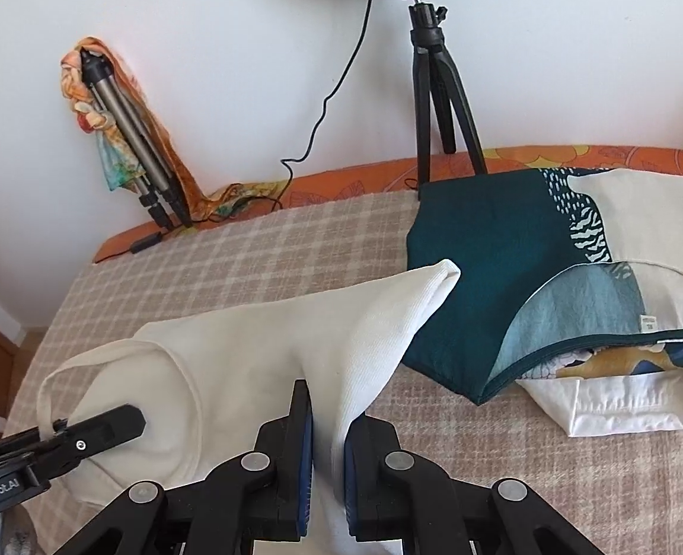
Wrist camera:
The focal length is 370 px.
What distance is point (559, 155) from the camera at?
Around 38.6 centimeters.
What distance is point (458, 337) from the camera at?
Around 20.1 centimeters.
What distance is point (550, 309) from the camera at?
Around 20.3 centimeters.
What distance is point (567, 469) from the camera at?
Around 17.4 centimeters.
